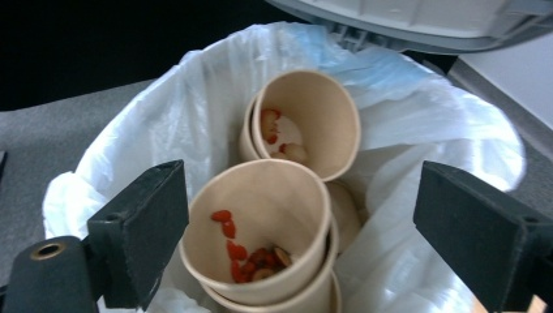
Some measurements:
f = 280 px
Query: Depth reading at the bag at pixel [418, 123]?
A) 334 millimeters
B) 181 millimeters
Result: B
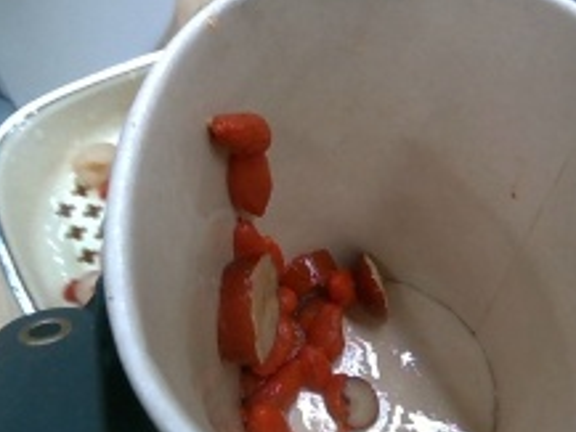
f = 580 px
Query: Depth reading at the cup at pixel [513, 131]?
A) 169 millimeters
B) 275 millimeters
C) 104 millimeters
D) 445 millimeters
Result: C
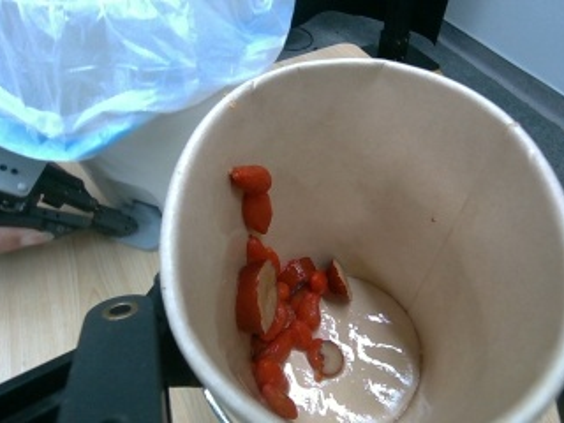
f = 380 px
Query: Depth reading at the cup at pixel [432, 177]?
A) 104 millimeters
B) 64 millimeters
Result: A
